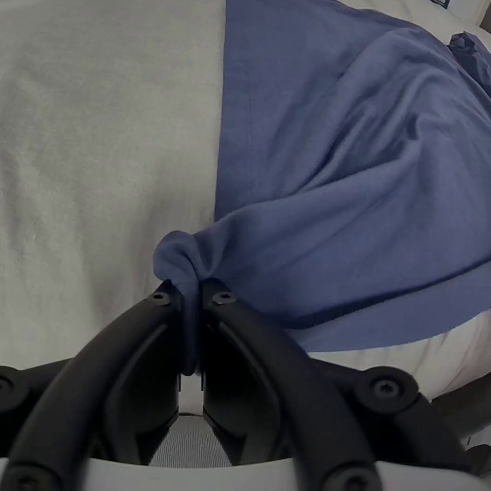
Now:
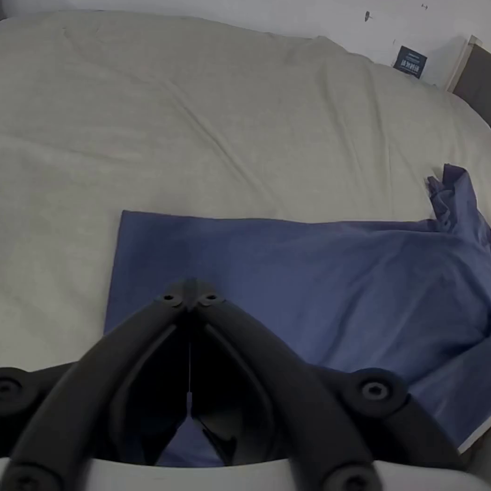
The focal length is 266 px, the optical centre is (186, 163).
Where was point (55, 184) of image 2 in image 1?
[120, 5]
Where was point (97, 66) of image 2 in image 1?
out of view
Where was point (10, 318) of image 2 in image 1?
[73, 81]
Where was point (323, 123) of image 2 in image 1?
out of view
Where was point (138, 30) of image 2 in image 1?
out of view
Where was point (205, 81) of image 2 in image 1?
out of view
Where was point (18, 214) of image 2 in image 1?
[84, 22]
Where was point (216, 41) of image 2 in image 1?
out of view
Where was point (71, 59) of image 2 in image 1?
out of view
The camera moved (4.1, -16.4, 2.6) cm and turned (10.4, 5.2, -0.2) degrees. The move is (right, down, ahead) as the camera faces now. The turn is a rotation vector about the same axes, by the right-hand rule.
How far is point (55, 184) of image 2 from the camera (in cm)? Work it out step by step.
In image 1: (120, 5)
Lens distortion: too large to triangulate
Depth by eye ≈ 27.8 cm
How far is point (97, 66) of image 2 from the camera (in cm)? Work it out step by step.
In image 1: out of view, so can't triangulate
Depth by eye ≈ 48.3 cm
